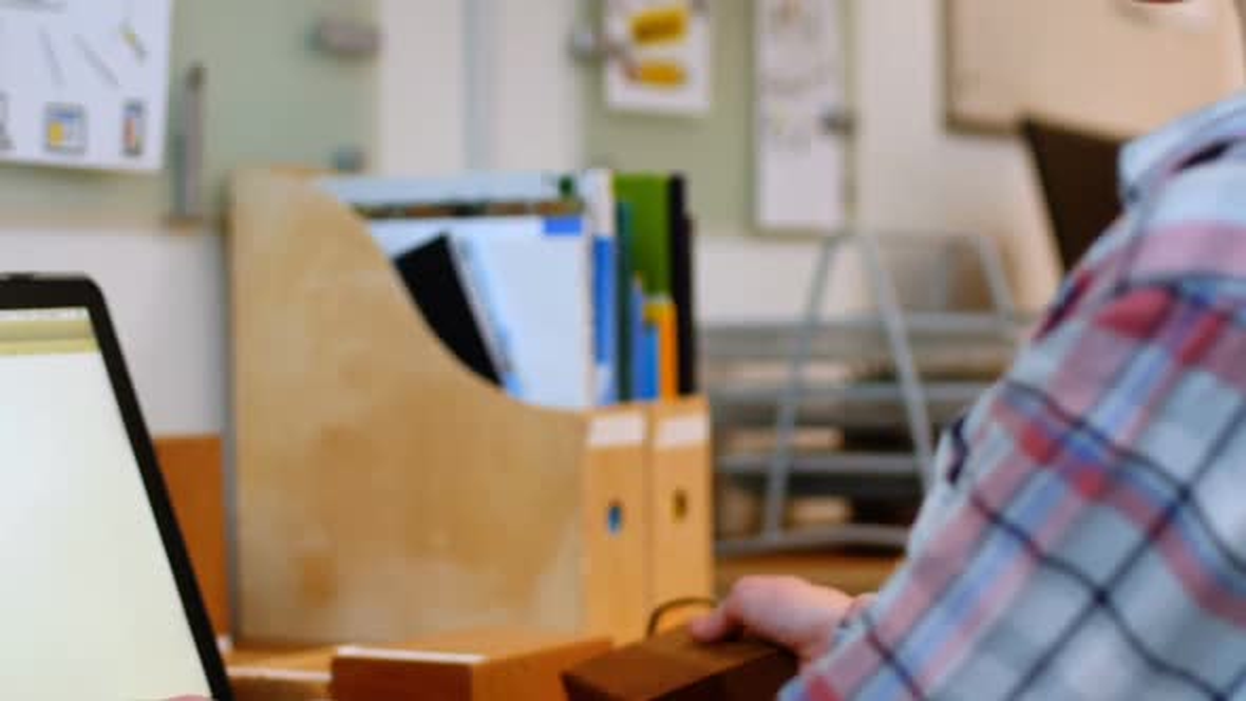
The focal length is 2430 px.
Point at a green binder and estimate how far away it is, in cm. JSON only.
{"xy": [649, 226], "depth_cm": 162.9}
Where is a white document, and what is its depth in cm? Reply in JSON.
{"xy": [522, 296], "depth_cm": 155.0}
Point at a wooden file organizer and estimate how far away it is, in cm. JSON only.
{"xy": [421, 459], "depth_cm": 151.2}
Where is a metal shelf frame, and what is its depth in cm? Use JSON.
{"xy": [904, 389], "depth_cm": 194.6}
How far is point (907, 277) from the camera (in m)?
2.39
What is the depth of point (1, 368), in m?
1.26
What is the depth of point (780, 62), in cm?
217.8
